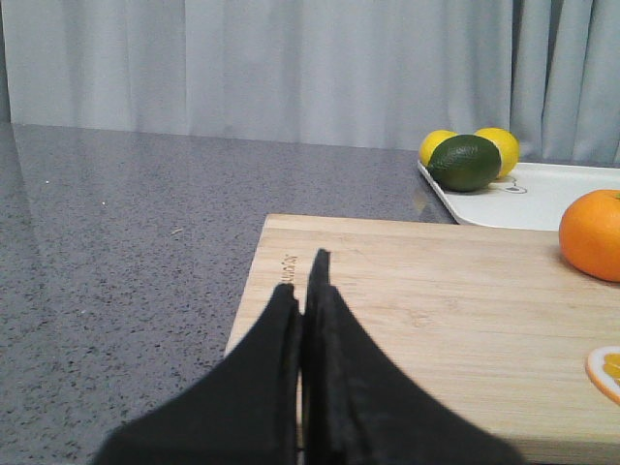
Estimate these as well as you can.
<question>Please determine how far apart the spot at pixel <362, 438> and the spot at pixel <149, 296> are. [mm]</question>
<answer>276 mm</answer>
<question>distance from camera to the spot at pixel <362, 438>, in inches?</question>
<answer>2.4 in</answer>
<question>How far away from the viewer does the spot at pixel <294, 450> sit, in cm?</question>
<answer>7.3 cm</answer>
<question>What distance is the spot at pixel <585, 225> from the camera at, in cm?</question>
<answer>33.2 cm</answer>
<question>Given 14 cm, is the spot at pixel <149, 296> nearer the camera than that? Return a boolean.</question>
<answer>false</answer>
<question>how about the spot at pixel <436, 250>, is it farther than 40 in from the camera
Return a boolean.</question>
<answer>false</answer>
